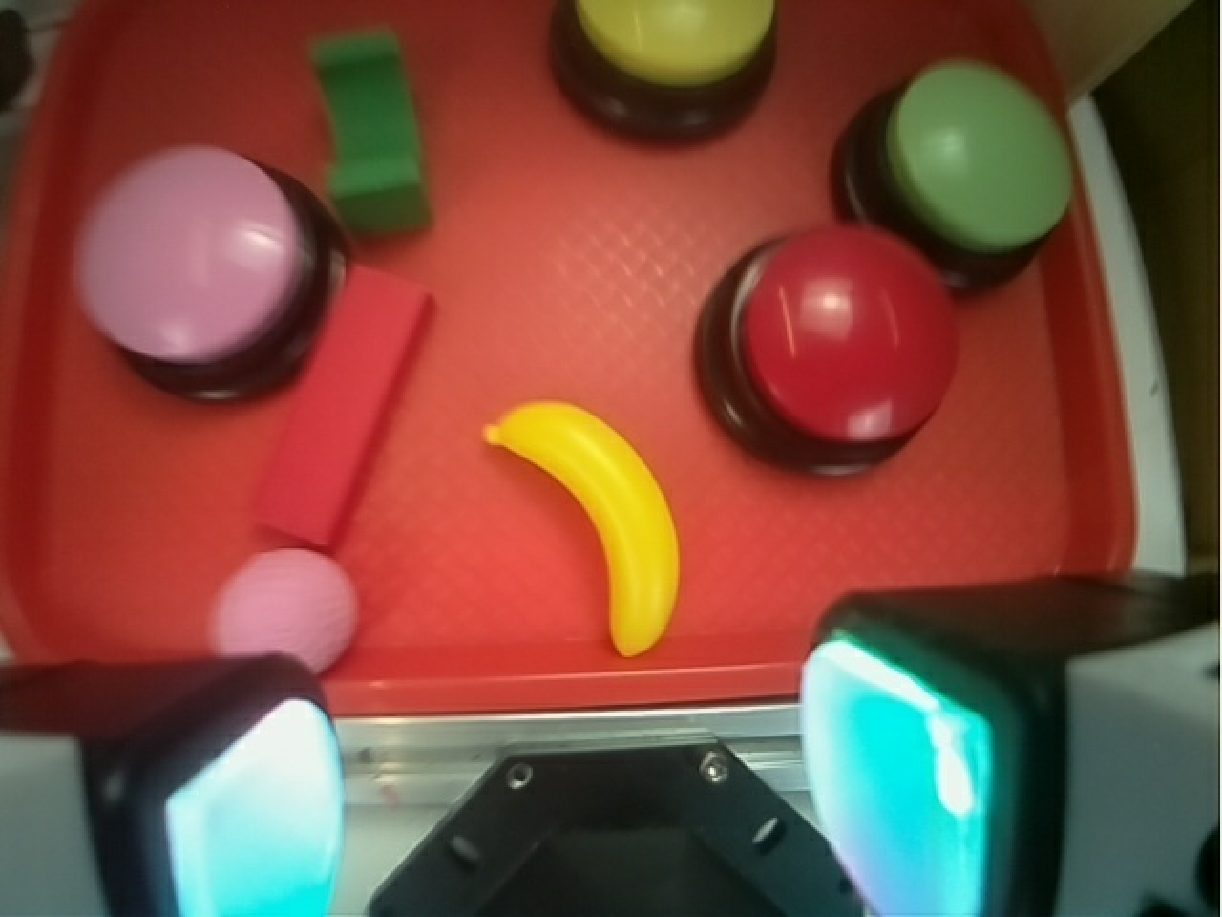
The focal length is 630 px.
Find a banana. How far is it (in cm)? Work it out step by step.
Location: (558, 438)
Opposite edges: (535, 403), (669, 618)
Apparent size = √((669 - 535)² + (618 - 403)²) = 253 px
Physical size ≈ 8.4 cm
Depth = focal length × physical size / apparent size = 630 × 8.4 / 253 = 20.9 cm
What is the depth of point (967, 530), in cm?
22.7
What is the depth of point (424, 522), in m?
0.222
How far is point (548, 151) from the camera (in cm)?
24.0
